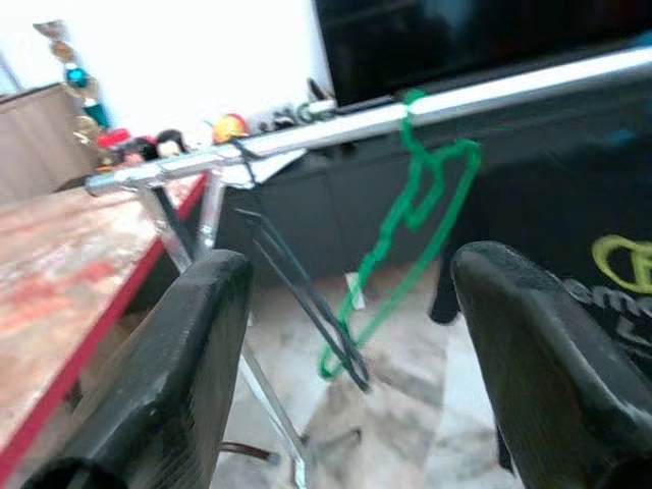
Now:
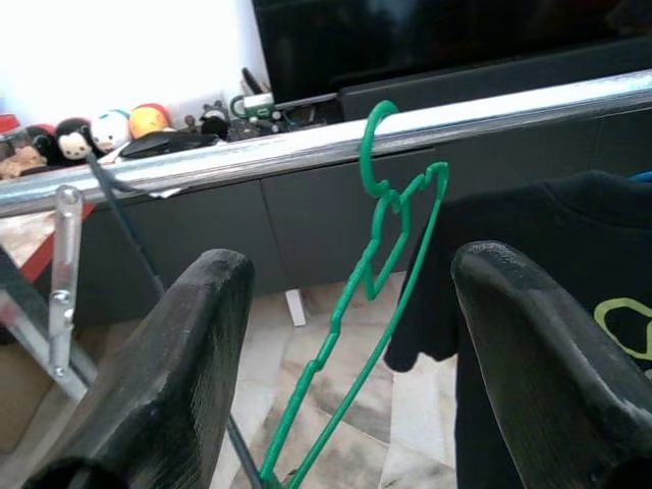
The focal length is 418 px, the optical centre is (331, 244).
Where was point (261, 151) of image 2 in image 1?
[342, 131]
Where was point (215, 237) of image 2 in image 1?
[287, 225]
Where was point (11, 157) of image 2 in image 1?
[123, 163]
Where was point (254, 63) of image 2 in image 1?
[319, 74]
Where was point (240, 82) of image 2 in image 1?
[307, 92]
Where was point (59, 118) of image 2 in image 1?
[156, 130]
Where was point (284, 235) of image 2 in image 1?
[346, 223]
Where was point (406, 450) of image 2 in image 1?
[458, 416]
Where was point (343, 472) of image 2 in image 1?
[399, 432]
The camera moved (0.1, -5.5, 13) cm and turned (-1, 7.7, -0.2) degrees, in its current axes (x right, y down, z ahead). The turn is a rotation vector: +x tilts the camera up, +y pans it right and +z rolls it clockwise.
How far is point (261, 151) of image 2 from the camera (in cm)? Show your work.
Same point in image 1: (342, 131)
Lens distortion: small
With the camera's turn undone = (342, 131) rotated by (1, -7.7, 0.2) degrees = (286, 122)
Parallax in y = 122 - 151 = -29 px
Pixels from centre = 122 - 244 = -122 px
Depth = (focal length * move down - pixels from centre * move ahead) / parallax = (418 * (-5.5) - (-122) * 13) / (-29) = (-2299 - (-1586)) / (-29) = -713 / (-29) = 24.6 cm
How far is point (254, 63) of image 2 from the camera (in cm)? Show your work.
Same point in image 1: (319, 74)
Lens distortion: small
With the camera's turn undone = (319, 74) rotated by (1, -7.7, 0.2) degrees = (263, 63)
Parallax in x = 263 - 254 = 9 px, too small to triangulate
Estimated depth: about 111.9 cm
